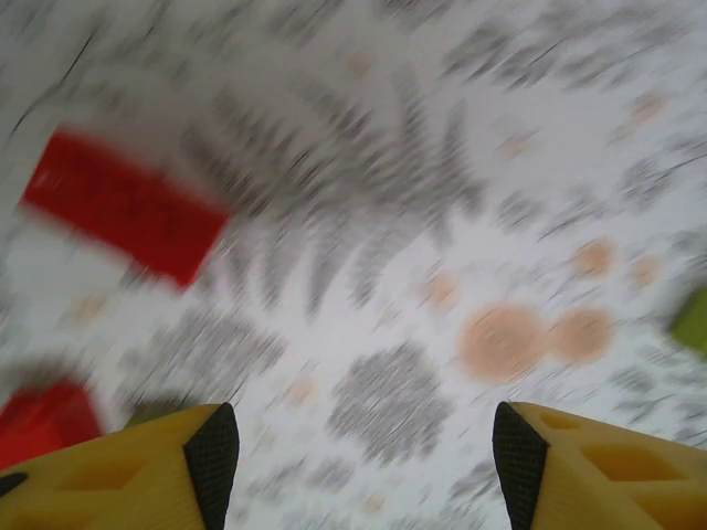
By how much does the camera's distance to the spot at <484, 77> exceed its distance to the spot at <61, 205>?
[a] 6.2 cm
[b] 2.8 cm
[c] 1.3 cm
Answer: [b] 2.8 cm
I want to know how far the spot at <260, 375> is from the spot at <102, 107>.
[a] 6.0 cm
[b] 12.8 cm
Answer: [b] 12.8 cm
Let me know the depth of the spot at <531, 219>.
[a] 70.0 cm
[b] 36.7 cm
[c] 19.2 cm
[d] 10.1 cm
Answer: [c] 19.2 cm
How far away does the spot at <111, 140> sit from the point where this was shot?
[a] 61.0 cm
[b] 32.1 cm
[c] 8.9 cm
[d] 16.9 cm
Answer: [d] 16.9 cm
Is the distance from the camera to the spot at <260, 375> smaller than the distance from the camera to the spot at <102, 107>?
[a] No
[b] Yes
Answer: [a] No
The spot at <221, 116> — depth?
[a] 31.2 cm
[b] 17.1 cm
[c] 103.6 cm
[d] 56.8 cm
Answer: [b] 17.1 cm
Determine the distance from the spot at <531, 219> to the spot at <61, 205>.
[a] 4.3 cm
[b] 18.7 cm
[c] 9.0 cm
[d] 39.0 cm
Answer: [b] 18.7 cm
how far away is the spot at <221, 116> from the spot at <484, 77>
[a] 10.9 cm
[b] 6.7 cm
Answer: [a] 10.9 cm
